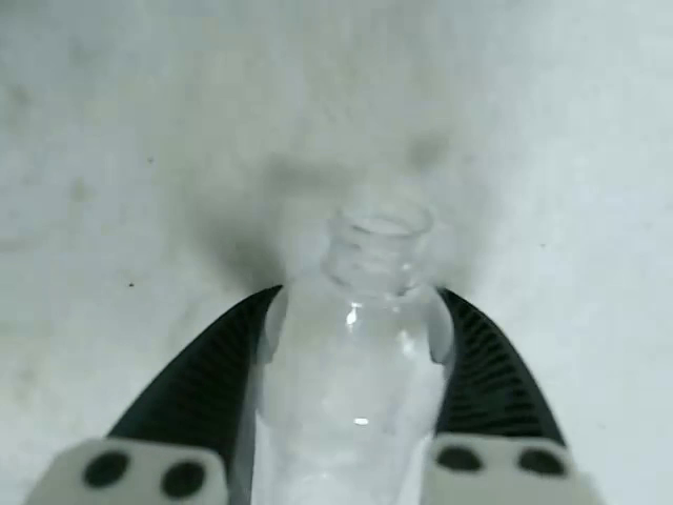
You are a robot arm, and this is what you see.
> Guess how far the spot at pixel 576,89 is from the lens. Report lengths in inches. Answer in JSON.
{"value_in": 4.4}
> What's the camera depth reading for the spot at pixel 38,258 in inches? Answer in JSON.
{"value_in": 5.2}
> Could you estimate how far the spot at pixel 111,355 is from the camera in inches? Answer in JSON.
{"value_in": 5.8}
> What's the depth of the spot at pixel 327,216 in this frame in inches? Answer in JSON.
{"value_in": 4.9}
> Tell me how far into the scene the spot at pixel 284,208 sits, measured from the camera. Report lengths in inches. Answer in JSON.
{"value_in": 4.9}
> How far away does the spot at pixel 313,75 sit from the point where this was shot in inches? Answer in JSON.
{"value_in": 4.3}
